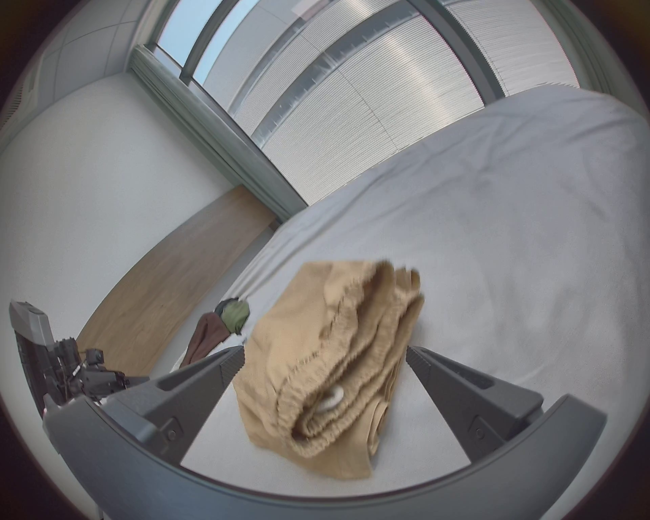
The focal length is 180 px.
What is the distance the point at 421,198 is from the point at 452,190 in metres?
0.060

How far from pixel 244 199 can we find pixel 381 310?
4.436ft

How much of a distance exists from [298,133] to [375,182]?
0.766 metres

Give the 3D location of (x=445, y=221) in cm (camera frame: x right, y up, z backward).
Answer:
(16.6, 5.3, -20.9)

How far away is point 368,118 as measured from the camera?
0.799m

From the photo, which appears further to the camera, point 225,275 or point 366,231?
point 225,275

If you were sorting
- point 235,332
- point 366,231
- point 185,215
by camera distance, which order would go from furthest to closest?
point 185,215
point 235,332
point 366,231

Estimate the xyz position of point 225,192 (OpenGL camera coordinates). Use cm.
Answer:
(-75.4, 52.2, -118.6)

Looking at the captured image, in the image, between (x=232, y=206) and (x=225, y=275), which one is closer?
(x=225, y=275)

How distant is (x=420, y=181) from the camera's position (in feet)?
1.128

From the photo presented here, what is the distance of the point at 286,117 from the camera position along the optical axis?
0.922 metres

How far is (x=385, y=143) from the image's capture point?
86.1 cm

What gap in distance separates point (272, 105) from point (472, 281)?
4.448 feet

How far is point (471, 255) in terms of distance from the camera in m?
0.148

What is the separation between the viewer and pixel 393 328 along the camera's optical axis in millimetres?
113

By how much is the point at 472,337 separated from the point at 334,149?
1.152 meters

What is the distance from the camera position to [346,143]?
36.66 inches

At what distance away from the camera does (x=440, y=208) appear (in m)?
0.235

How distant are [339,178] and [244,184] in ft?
2.350

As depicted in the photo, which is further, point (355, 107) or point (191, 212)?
point (191, 212)

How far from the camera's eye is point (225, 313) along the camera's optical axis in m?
0.446

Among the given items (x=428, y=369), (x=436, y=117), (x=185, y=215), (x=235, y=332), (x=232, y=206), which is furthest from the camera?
(x=232, y=206)

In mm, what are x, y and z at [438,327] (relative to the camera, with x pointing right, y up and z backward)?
(98, -58, -128)
